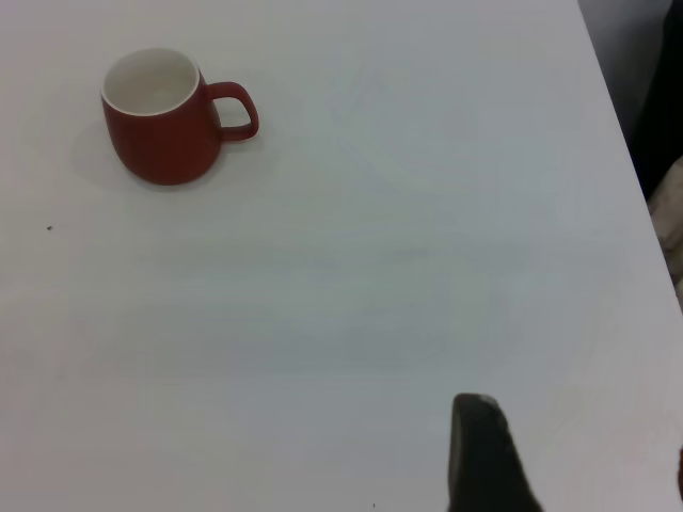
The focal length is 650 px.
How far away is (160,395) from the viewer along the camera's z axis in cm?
45.5

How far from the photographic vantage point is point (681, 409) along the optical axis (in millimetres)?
438

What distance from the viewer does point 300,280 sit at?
0.497 meters

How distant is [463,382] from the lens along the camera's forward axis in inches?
17.78

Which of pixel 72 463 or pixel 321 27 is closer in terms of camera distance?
pixel 72 463

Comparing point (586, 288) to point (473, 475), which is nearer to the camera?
point (473, 475)

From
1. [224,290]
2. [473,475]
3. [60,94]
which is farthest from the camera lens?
[60,94]

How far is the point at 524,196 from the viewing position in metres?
0.529

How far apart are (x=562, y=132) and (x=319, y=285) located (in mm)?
254

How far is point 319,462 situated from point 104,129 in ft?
1.157

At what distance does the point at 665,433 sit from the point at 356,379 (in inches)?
8.08

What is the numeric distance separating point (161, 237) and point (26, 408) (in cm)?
15.8

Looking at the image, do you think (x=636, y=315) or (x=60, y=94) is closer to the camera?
(x=636, y=315)

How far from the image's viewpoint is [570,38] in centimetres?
62.0

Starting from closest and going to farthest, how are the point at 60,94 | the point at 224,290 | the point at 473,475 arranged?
the point at 473,475
the point at 224,290
the point at 60,94

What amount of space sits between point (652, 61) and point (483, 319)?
62.2 cm

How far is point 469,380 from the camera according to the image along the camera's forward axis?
0.452 meters

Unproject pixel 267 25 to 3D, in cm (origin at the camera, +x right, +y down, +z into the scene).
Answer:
(-6.7, -23.3, 64.3)

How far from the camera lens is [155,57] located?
0.531 metres

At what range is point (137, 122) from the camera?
482 mm

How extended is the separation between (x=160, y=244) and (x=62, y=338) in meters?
0.100

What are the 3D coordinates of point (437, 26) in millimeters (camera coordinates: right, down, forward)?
(98, -229, 635)

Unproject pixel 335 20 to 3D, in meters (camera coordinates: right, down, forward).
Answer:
(0.000, -0.238, 0.644)
